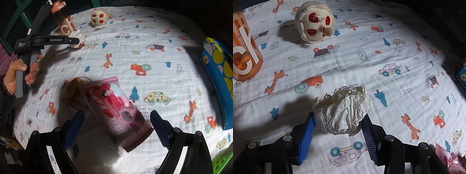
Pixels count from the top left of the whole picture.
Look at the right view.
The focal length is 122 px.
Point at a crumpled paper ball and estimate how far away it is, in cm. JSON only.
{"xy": [342, 110], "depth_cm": 10.1}
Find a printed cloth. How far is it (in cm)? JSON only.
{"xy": [377, 49], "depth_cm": 25.8}
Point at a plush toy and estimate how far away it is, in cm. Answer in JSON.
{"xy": [316, 22], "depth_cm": 19.9}
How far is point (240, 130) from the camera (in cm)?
13.8
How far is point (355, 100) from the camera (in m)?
0.103
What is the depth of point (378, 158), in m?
0.064
